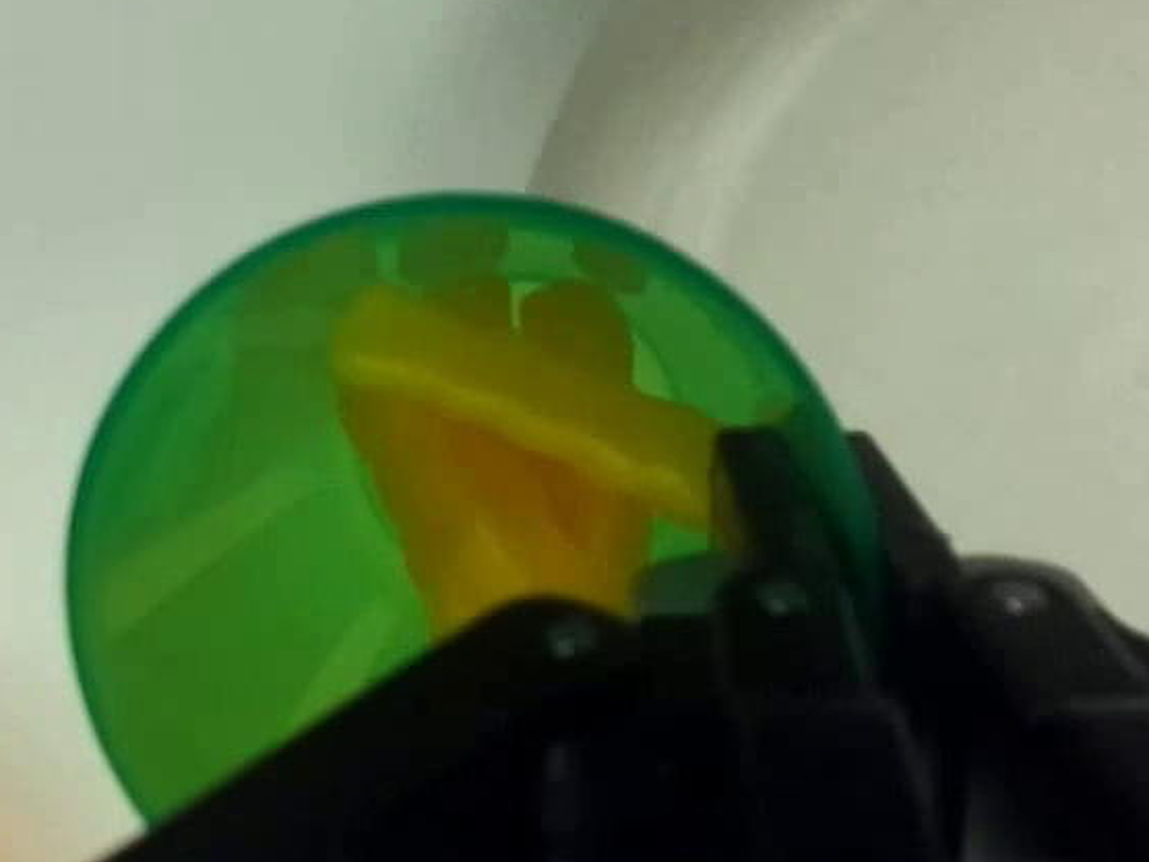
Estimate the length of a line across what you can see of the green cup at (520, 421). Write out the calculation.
Real span ≈ 8.7 cm
Edges: (64, 581), (776, 332)
Apparent span = √((776 - 64)² + (581 - 332)²) = 754 px
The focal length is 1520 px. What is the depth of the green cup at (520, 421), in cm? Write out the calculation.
Distance from the camera = focal length · real span / apparent span = 1520 · 8.7 / 754 = 17.5 cm
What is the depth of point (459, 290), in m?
0.174
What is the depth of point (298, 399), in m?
0.182
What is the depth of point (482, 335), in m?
0.174
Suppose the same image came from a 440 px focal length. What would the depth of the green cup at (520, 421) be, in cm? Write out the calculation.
Distance from the camera = focal length · real span / apparent span = 440 · 8.7 / 754 = 5.1 cm
